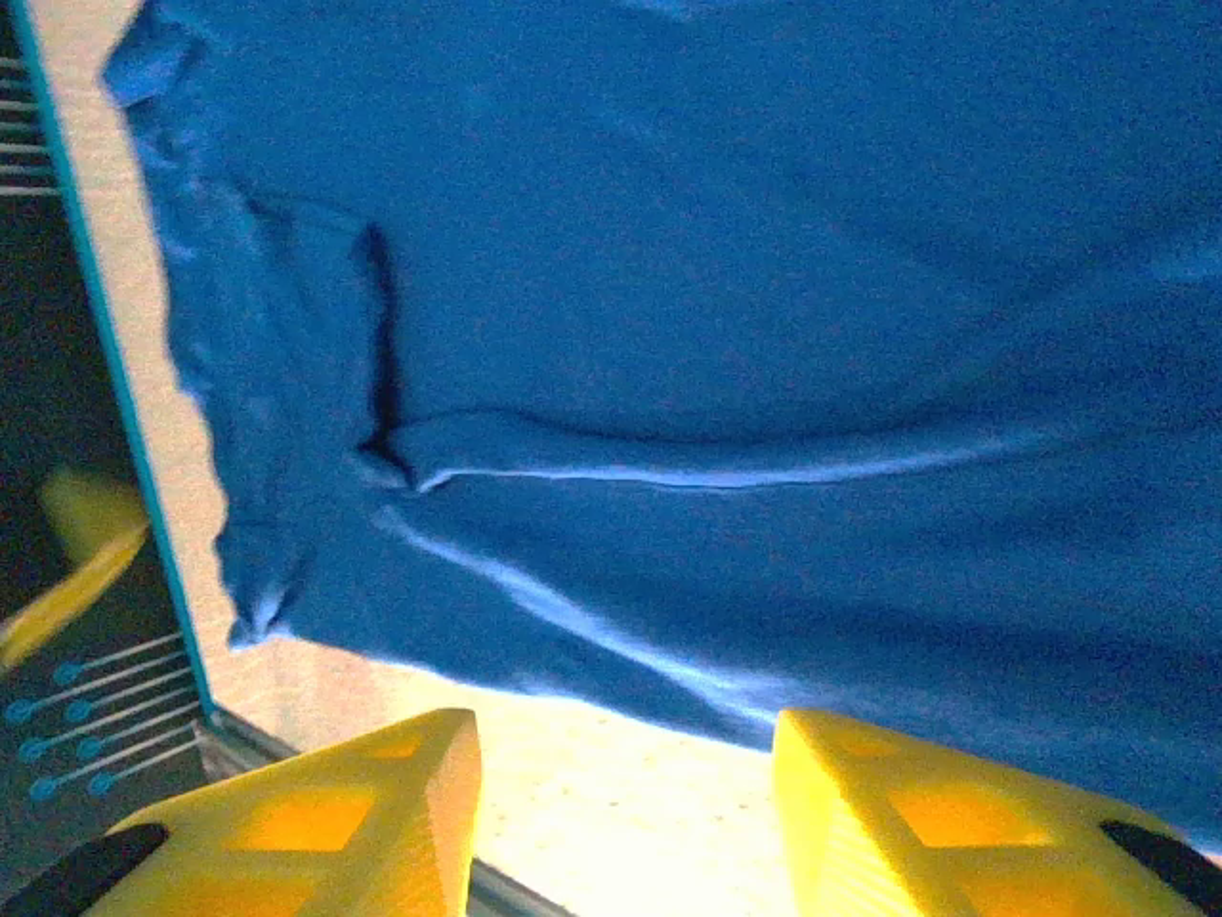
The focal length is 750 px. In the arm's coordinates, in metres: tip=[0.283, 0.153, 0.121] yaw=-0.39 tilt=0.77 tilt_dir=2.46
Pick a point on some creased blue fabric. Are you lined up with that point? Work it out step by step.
Creased blue fabric: pixel (766, 287)
Spot straight below the gripper: (949, 525)
Offset right in the picture ≈ -0.050 m
Offset up in the picture ≈ 0.052 m
Picture right, in the arm's axes = (cos(yaw), sin(yaw)) = (cos(-0.39), sin(-0.39)) = (0.925, -0.380)
Picture up, in the arm's axes = (-sin(yaw), cos(yaw)) = (0.380, 0.925)
Move = offset right × picture right + offset up × picture up = -0.050 × (0.925, -0.380) + 0.052 × (0.380, 0.925) = (-0.026, 0.067) m
New position = tip + move = (0.283, 0.153) + (-0.026, 0.067) = (0.257, 0.220) m
Length of the move = √((-0.026)² + 0.067²) = 0.072 m
Lined up (within 0.02 m)? 0.072 ≥ 0.02, so no
